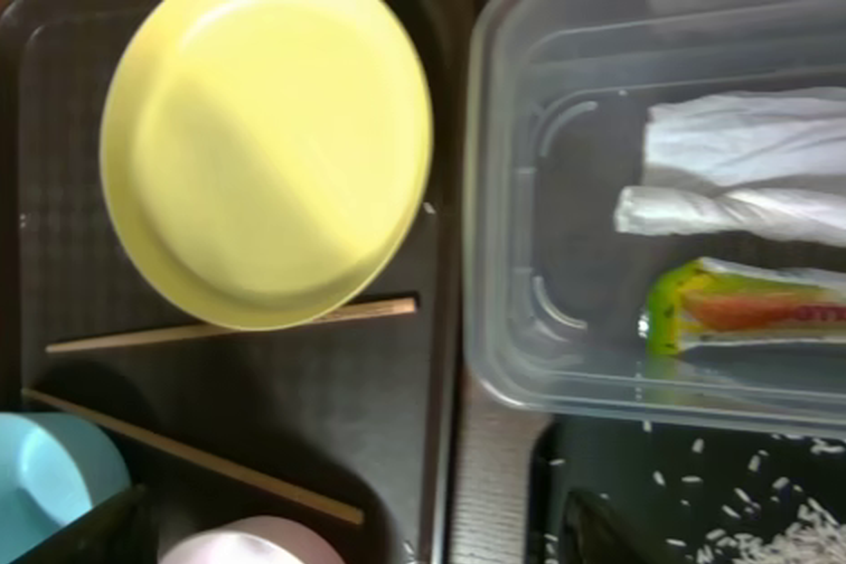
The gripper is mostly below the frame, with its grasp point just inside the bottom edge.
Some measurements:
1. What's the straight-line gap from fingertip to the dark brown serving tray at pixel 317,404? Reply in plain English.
It measures 22.5 cm.
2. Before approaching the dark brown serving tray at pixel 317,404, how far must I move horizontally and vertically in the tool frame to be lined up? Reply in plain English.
Go 2.0 cm left and 10.1 cm down.
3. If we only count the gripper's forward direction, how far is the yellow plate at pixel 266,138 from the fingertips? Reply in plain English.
Approximately 25.2 cm.
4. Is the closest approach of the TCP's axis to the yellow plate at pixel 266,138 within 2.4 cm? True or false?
false
